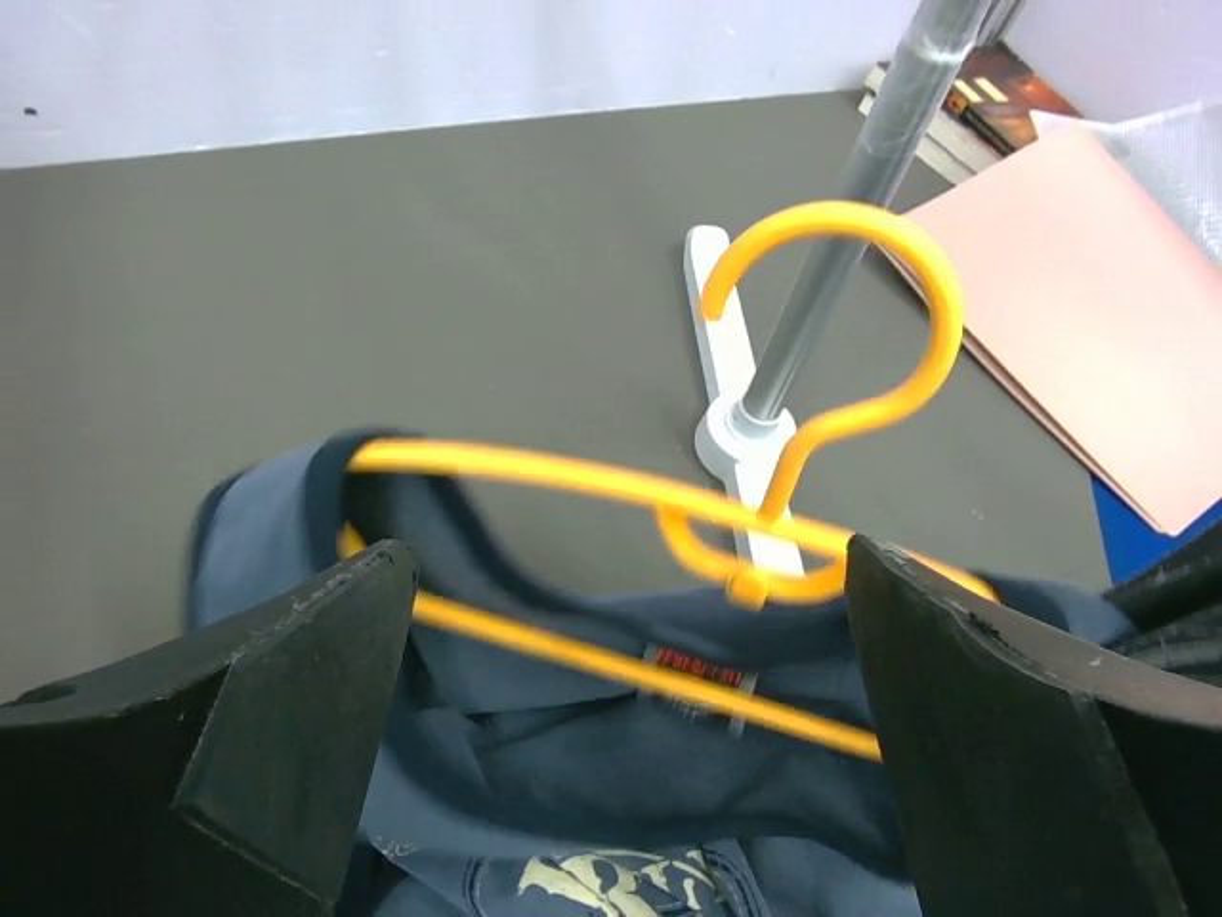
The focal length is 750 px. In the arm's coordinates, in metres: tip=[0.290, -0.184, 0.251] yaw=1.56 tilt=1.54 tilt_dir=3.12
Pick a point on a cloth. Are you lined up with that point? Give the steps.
Cloth: at (537, 788)
Where the gripper would land if lowered straight down: (539, 784)
Error right in the picture: about -0.001 m
Error up in the picture: about -0.001 m
Picture right, in the arm's axes = (cos(yaw), sin(yaw)) = (cos(1.56), sin(1.56)) = (0.011, 1.000)
Picture up, in the arm's axes = (-sin(yaw), cos(yaw)) = (-1.000, 0.011)
Move = error right * picture right + error up * picture up = -0.001 * (0.011, 1.000) + (-0.001) * (-1.000, 0.011) = (0.001, -0.001) m
New position = tip + move = (0.290, -0.184) + (0.001, -0.001) = (0.291, -0.185) m
Distance to move = sqrt(0.001^2 + (-0.001)^2) = 0.001 m
Lined up (within 0.02 m)? 0.001 < 0.02, so yes
